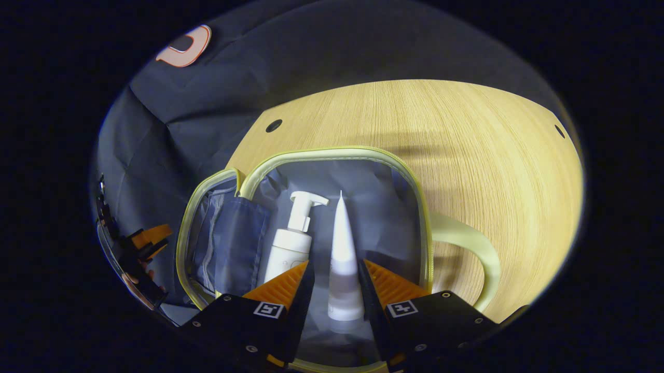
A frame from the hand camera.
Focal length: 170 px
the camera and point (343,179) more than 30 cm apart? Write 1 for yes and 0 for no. 0
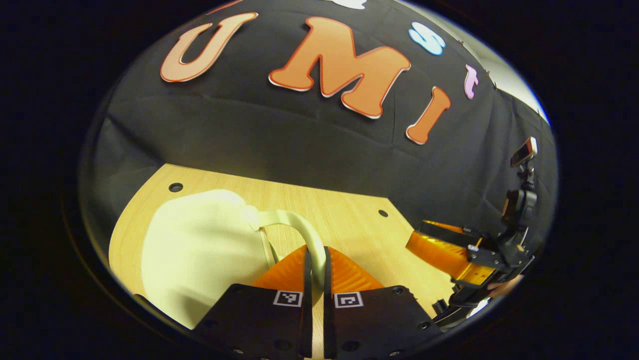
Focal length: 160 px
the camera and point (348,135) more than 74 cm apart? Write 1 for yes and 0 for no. 0
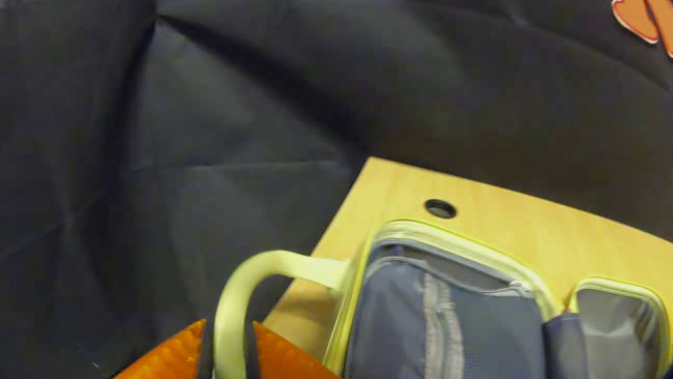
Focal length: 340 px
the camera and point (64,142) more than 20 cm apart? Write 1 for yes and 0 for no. 1
